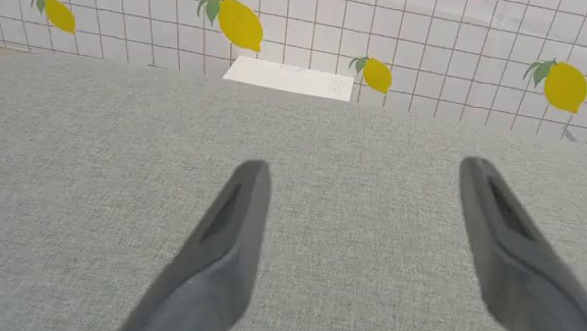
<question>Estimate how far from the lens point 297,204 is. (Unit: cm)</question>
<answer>Around 28.2 cm.</answer>
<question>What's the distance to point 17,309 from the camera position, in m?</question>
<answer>0.220 m, roughly.</answer>
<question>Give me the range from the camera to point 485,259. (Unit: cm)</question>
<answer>9.5 cm from the camera.</answer>
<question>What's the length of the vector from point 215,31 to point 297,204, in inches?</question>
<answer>Approximately 27.6 in.</answer>
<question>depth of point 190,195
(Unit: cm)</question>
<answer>Estimated at 28.4 cm.</answer>
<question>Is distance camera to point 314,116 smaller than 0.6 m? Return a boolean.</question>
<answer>true</answer>
